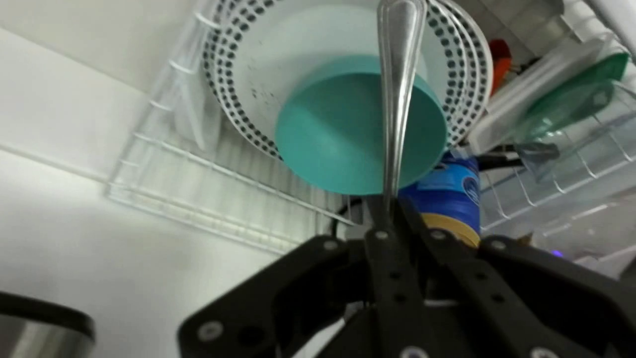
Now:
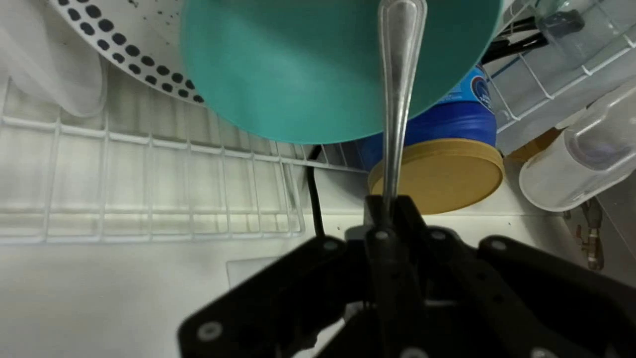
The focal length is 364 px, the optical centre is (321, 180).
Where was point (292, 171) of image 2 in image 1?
[322, 219]
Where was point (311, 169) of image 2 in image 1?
[336, 221]
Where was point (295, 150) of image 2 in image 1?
[327, 205]
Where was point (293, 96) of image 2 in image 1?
[329, 161]
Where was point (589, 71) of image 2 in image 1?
[562, 190]
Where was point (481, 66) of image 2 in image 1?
[475, 170]
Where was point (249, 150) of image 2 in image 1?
[294, 196]
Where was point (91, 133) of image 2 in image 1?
[203, 161]
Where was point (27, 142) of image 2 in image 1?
[168, 159]
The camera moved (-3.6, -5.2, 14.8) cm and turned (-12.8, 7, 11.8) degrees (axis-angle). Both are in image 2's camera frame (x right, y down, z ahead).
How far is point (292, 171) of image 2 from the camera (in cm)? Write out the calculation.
Same point in image 1: (322, 219)
Lens distortion: small
Without the rotation = (322, 219) rotated by (12.8, -7, -11.8) degrees = (277, 141)
Shift in y = 141 - 171 = -30 px
Pixels from centre = 141 - 180 = -39 px
Depth = (focal length * move down - pixels from centre * move ahead) / shift = (364 * (-5.2) - (-39) * 14.8) / (-30) = (-1892.8 - (-577.2)) / (-30) = -1315.6 / (-30) = 43.9 cm
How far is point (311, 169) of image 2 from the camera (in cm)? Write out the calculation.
Same point in image 1: (336, 221)
Lens distortion: small
Without the rotation = (336, 221) rotated by (12.8, -7, -11.8) degrees = (291, 140)
Shift in y = 140 - 169 = -29 px
Pixels from centre = 140 - 180 = -40 px
Depth = (focal length * move down - pixels from centre * move ahead) / shift = (364 * (-5.2) - (-40) * 14.8) / (-29) = (-1892.8 - (-592)) / (-29) = -1300.8 / (-29) = 44.9 cm
